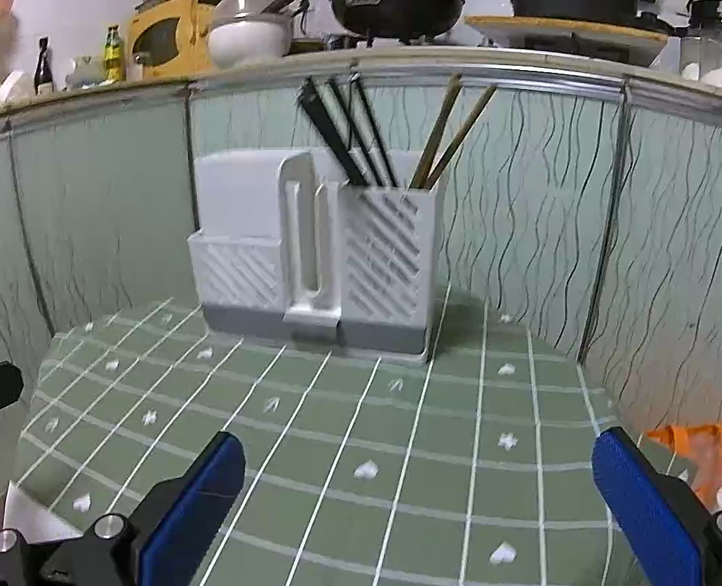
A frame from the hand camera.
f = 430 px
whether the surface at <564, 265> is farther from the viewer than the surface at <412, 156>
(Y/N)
Y

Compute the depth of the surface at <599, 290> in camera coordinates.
around 59.9 cm

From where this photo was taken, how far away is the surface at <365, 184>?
around 34.4 cm

